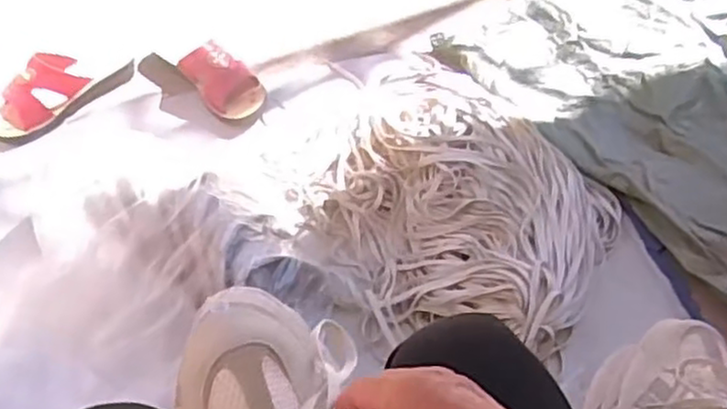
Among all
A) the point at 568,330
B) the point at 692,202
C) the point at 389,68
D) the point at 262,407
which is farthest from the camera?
the point at 389,68

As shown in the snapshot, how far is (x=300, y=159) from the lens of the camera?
1.039 m

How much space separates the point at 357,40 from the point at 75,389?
0.724 metres

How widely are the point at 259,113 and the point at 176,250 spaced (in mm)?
346

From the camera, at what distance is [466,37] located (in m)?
1.174

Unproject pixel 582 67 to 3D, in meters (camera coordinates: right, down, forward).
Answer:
(0.354, -0.221, 1.176)

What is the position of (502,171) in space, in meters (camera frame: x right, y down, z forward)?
(0.182, -0.044, 0.954)

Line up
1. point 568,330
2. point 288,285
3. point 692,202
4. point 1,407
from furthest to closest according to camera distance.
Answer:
1. point 692,202
2. point 568,330
3. point 288,285
4. point 1,407

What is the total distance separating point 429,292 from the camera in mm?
883

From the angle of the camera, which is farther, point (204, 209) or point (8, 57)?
point (8, 57)

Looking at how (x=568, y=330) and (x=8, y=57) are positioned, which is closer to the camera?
(x=568, y=330)

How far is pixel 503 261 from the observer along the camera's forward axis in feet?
2.810

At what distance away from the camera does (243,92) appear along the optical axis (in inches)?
43.14

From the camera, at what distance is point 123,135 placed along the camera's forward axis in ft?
3.511

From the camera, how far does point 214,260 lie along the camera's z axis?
79.1cm

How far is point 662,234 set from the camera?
99.0 cm

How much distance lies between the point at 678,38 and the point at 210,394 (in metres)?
1.044

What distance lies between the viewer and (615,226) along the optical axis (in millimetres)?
986

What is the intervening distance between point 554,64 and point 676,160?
0.818ft

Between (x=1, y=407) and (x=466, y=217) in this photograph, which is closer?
(x=1, y=407)

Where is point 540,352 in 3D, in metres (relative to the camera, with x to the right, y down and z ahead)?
(0.204, 0.170, 0.839)

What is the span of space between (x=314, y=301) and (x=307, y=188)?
0.209 metres

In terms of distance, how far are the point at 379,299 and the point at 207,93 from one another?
425 mm
